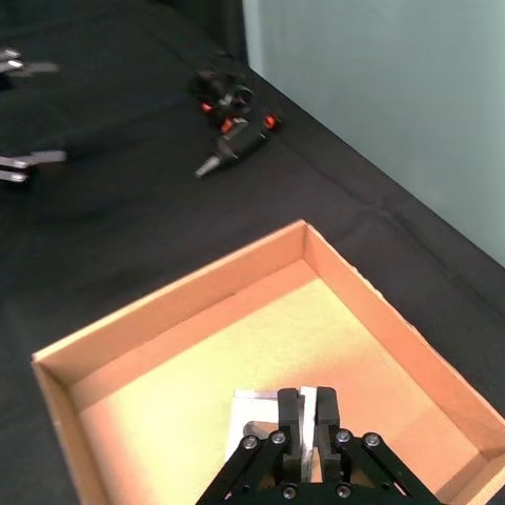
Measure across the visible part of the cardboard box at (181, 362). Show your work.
Real size ≈ 24.4 cm
Edge pixels: (33, 362), (445, 362)
Apparent size = 445 - 33 = 412 px
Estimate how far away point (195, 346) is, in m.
0.289
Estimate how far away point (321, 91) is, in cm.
86.3
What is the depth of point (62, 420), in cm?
22.9
